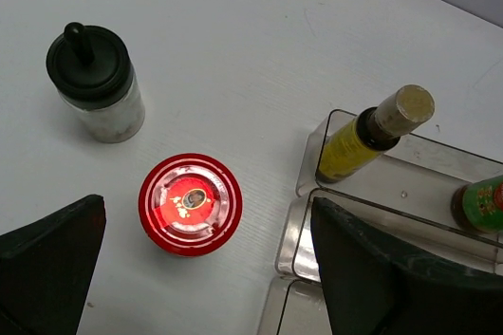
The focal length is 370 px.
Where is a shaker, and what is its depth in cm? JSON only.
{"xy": [88, 64], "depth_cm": 27.7}
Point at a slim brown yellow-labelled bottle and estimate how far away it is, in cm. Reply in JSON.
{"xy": [375, 132], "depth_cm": 27.5}
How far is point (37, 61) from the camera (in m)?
0.39
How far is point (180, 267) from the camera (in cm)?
35.1
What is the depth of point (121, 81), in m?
0.28
